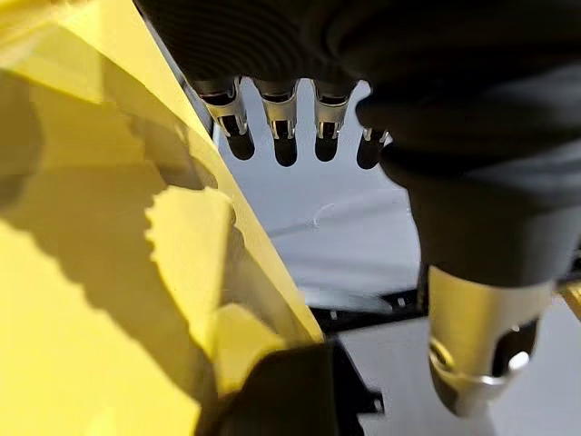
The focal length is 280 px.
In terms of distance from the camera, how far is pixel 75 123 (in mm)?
108

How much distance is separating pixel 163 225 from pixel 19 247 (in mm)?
53

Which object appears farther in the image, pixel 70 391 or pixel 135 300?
pixel 135 300

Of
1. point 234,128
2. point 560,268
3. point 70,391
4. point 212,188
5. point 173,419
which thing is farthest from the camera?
point 212,188

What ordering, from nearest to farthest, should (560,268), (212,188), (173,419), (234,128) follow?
(560,268) < (173,419) < (234,128) < (212,188)

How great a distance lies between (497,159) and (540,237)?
0.059 feet

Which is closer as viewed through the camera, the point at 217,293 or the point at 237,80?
the point at 237,80

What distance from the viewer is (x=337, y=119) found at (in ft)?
0.501

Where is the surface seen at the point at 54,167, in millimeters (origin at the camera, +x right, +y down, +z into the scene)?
(-83, -23, 98)

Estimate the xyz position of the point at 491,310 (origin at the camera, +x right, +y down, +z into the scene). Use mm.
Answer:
(45, 18, 66)

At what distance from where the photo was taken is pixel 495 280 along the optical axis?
2.44 inches

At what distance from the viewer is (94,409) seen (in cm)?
8.6

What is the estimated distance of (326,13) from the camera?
5.3 centimetres

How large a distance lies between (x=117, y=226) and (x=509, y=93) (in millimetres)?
125

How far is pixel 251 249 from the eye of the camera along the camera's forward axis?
0.197 m

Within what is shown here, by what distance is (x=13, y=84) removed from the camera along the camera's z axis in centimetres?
9.1

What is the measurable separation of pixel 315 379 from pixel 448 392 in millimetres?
45

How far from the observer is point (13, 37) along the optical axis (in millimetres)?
94

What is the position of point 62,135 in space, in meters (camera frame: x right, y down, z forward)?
(-0.084, -0.035, 0.102)

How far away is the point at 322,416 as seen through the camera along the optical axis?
3.94 inches

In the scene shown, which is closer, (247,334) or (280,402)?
(280,402)

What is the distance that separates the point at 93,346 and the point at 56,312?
16 millimetres

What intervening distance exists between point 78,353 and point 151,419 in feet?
0.113
